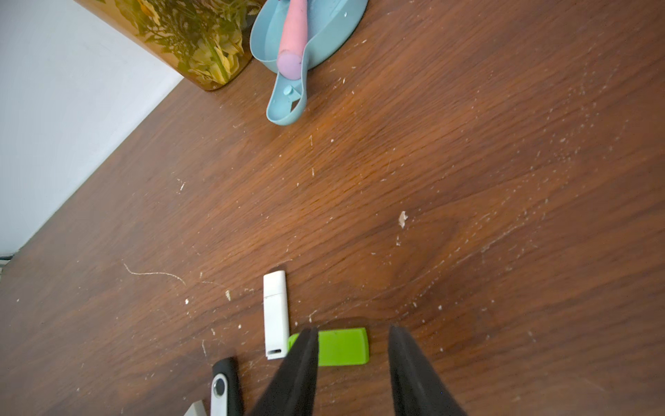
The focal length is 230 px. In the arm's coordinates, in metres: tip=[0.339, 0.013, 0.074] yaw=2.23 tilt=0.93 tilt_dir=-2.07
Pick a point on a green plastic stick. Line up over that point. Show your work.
Green plastic stick: pixel (341, 347)
Where the gripper would land: (389, 330)
Offset right in the picture ≈ -0.029 m
Offset up in the picture ≈ -0.010 m
Picture right, in the arm's axes = (cos(yaw), sin(yaw)) = (cos(2.23), sin(2.23)) = (-0.612, 0.790)
Picture up, in the arm's axes = (-sin(yaw), cos(yaw)) = (-0.790, -0.612)
Move = offset right · picture right + offset up · picture up = -0.029 · (-0.612, 0.790) + (-0.010) · (-0.790, -0.612) = (0.026, -0.017) m
Target = tip + move = (0.339, 0.013) + (0.026, -0.017) = (0.365, -0.004) m
Length of the move = √(0.026² + (-0.017)²) = 0.031 m
Lined up before moving (within 0.02 m)? 0.031 ≥ 0.02, so no
